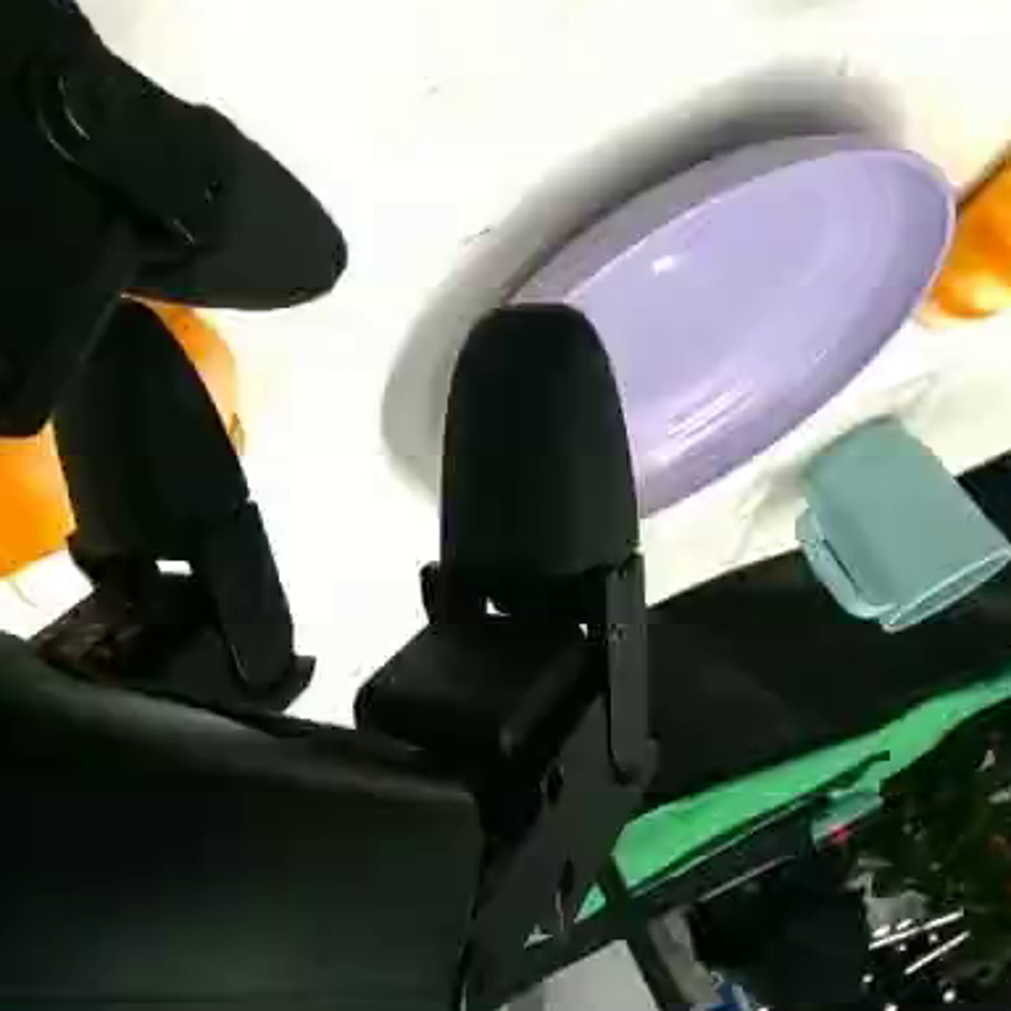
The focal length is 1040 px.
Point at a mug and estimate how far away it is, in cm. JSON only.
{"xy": [896, 538], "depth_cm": 52.7}
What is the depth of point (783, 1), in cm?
24.9
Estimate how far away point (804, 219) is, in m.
0.33
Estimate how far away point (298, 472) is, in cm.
32.1
